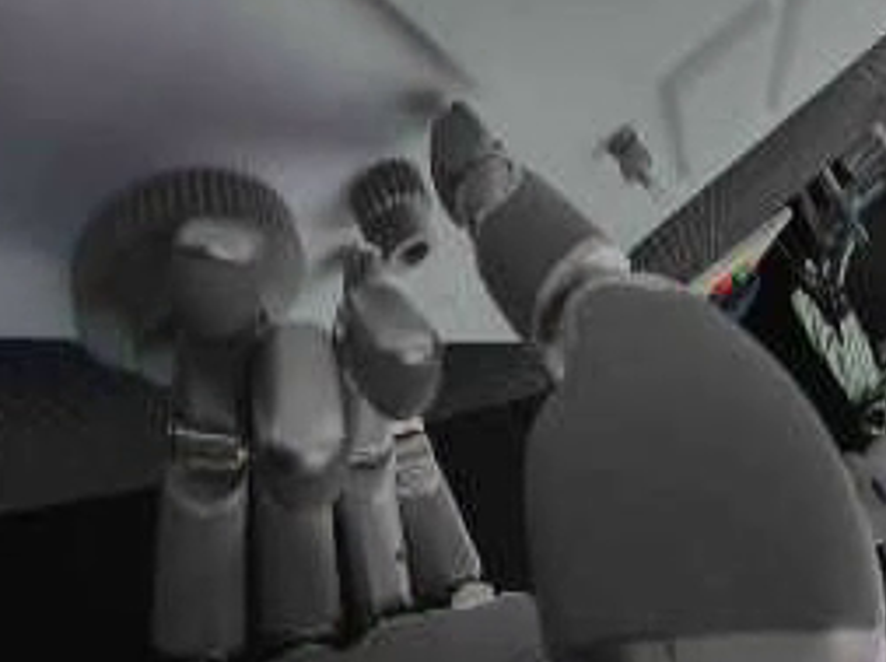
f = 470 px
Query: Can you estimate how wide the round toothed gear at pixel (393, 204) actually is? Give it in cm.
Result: 2.0 cm
